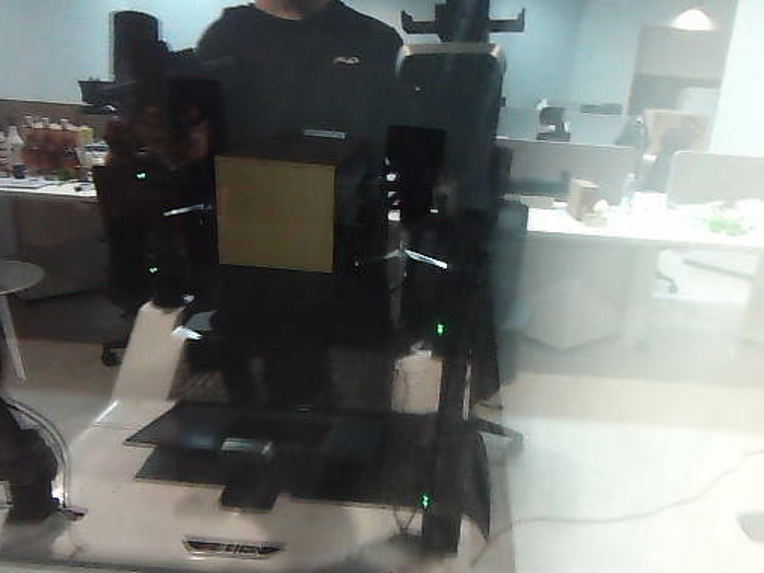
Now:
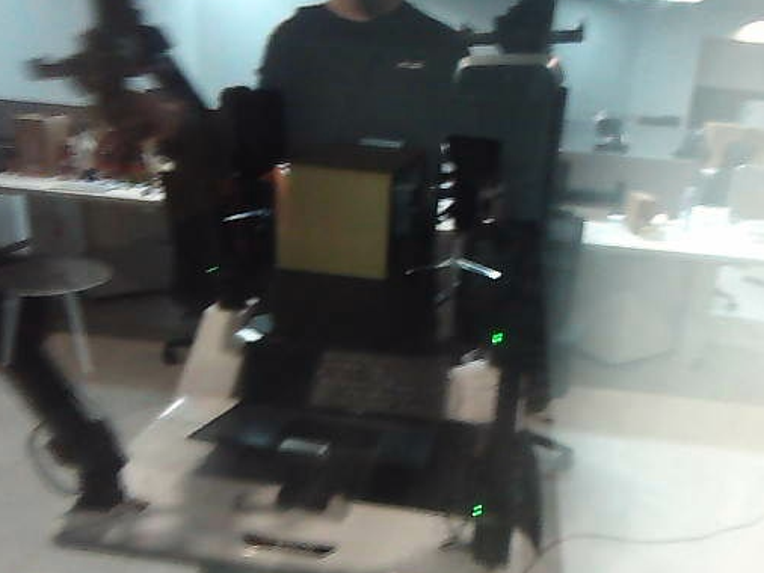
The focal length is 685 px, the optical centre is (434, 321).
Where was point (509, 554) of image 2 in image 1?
[459, 542]
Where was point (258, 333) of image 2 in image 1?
[198, 332]
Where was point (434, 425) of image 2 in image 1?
[381, 418]
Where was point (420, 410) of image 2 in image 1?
[367, 403]
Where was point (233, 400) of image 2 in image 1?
[172, 401]
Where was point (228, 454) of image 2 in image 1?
[169, 456]
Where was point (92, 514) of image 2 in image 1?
[25, 527]
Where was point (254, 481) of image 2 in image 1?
[197, 483]
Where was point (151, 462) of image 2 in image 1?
[88, 468]
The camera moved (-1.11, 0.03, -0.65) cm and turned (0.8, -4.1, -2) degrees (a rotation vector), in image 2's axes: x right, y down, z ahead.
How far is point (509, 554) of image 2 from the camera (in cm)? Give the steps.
In image 1: (459, 542)
Lens distortion: small
Corrected for the turn = (459, 542) rotated by (-0.8, 4.1, 2) degrees = (501, 555)
Disparity in x = 501 − 509 = -8 px, too small to triangulate
Depth by eye ≈ 102.9 cm
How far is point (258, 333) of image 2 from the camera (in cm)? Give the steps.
In image 1: (198, 332)
Lens distortion: small
Corrected for the turn = (198, 332) rotated by (-0.8, 4.1, 2) degrees = (251, 334)
Disparity in x = 251 − 258 = -7 px, too small to triangulate
Depth by eye ≈ 147.7 cm
